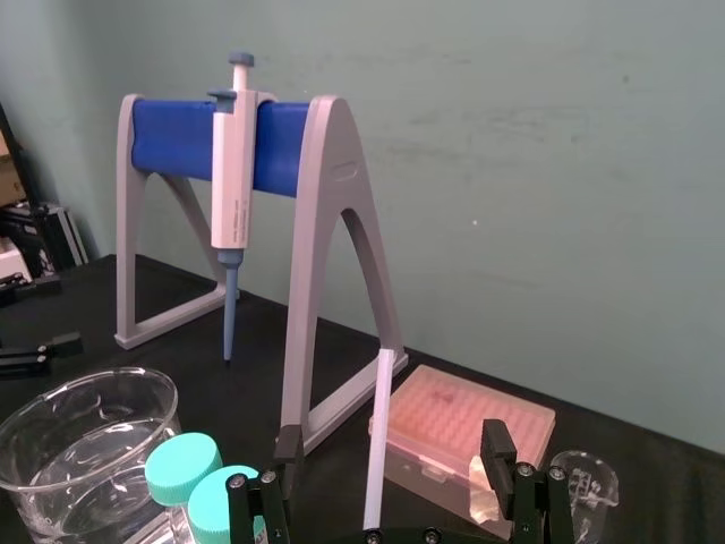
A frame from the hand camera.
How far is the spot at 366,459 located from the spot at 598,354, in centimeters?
A straight line from the spot at 366,459 to the spot at 598,354 would be 45.8cm long.
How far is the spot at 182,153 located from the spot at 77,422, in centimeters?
A straight line from the spot at 182,153 to the spot at 77,422 would be 24.9cm long.
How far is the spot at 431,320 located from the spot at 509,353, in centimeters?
A straight line from the spot at 431,320 to the spot at 509,353 would be 14.7cm long.
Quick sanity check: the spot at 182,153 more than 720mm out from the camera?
No.
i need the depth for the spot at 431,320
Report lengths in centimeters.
The camera sees the spot at 431,320 at a depth of 81.4cm.
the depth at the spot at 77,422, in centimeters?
The spot at 77,422 lies at roughly 28.4cm from the camera.
